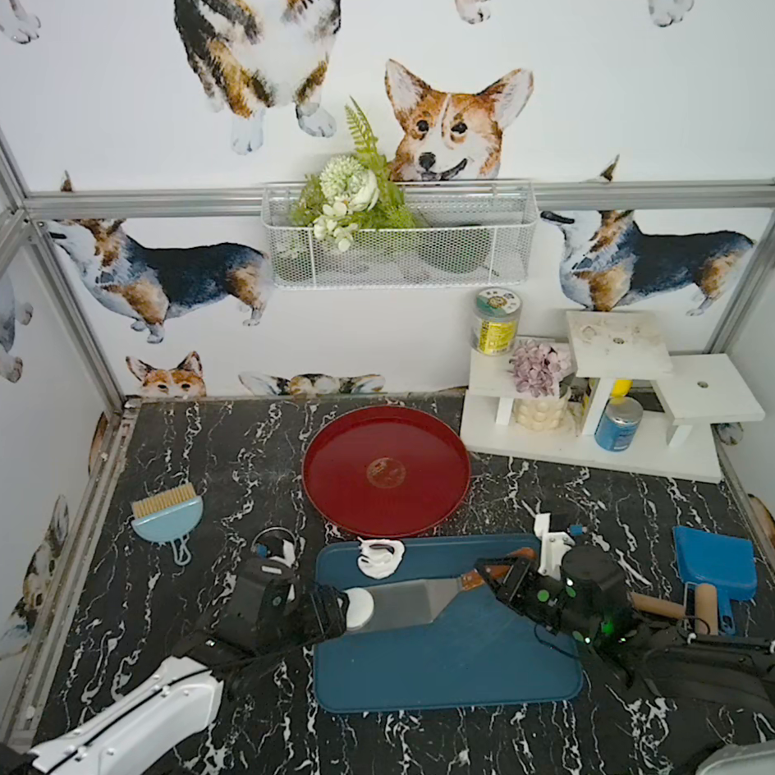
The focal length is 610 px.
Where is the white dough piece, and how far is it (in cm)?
(378, 558), 98.6 cm
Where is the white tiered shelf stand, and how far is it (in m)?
(614, 395), 1.087 m
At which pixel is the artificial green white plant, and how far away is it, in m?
(349, 193), 0.807 m
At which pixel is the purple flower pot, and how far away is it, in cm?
(543, 372), 96.7 cm
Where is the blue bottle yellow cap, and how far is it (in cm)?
(618, 424), 107.8 cm
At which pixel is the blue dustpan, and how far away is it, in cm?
(702, 557), 100.3 cm
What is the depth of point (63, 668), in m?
0.895
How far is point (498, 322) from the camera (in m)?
1.039
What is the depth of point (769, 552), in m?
1.062
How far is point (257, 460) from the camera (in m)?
1.141
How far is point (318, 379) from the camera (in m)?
1.252
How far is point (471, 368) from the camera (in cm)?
106.7
